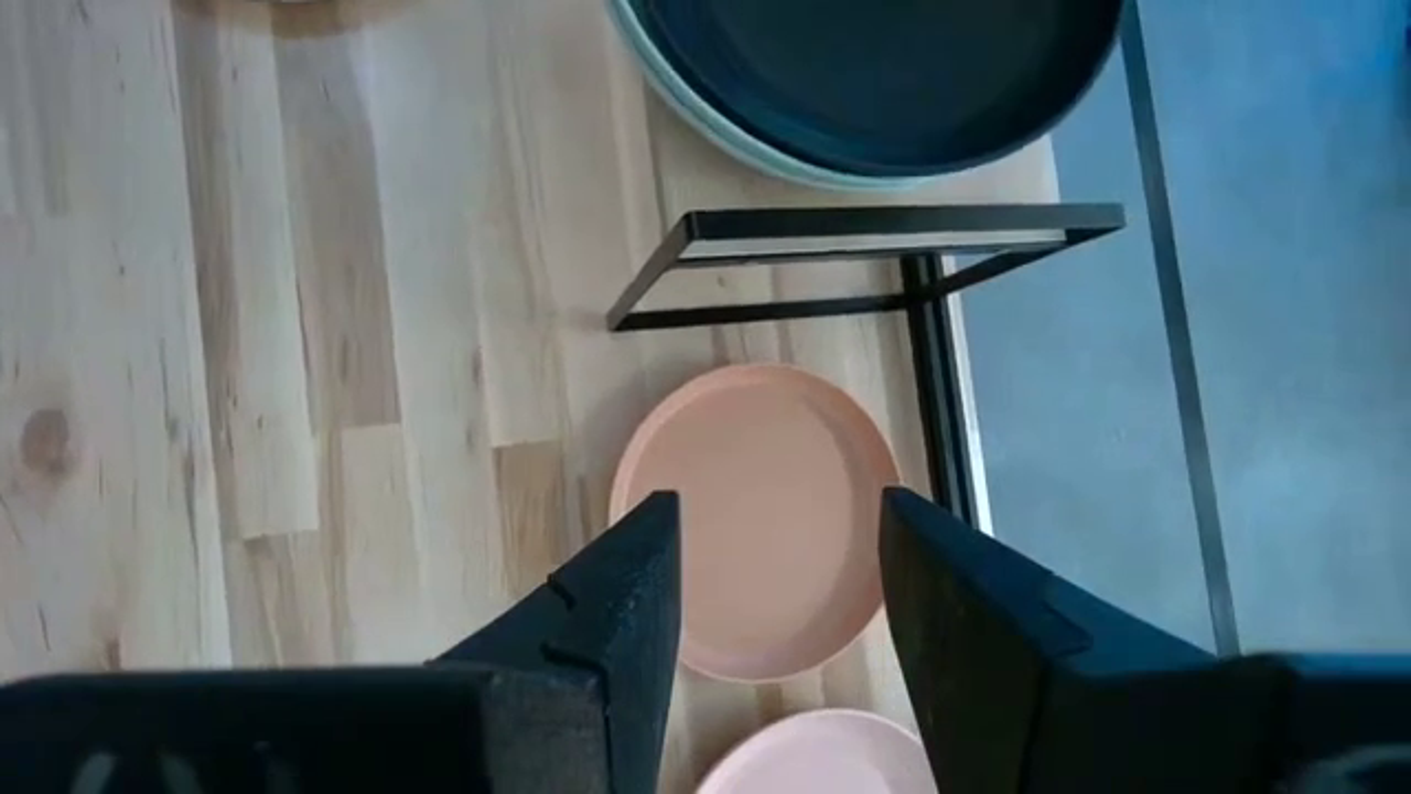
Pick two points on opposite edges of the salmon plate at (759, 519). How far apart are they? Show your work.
Actual size: about 18.5 cm
Opposite edges: (695, 380), (838, 654)
Size in the image = sqrt((838 - 695)^2 + (654 - 380)^2) = 309 px
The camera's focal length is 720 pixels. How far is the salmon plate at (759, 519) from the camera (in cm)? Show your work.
Distance = focal length * actual size / size in the image = 720 * 18.5 / 309 = 43.1 cm
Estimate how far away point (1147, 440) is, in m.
1.648
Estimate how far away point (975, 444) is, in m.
0.482
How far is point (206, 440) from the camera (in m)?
0.350
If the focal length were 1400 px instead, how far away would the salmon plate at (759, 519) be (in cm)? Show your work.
Distance = focal length * actual size / size in the image = 1400 * 18.5 / 309 = 83.8 cm
